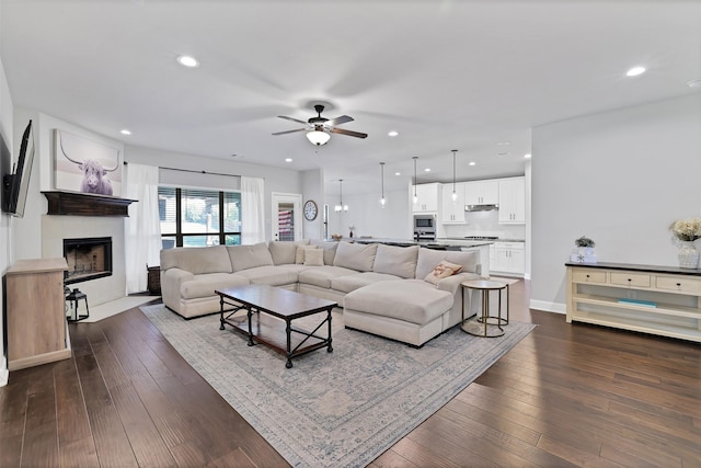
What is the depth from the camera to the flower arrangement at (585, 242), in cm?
407.4
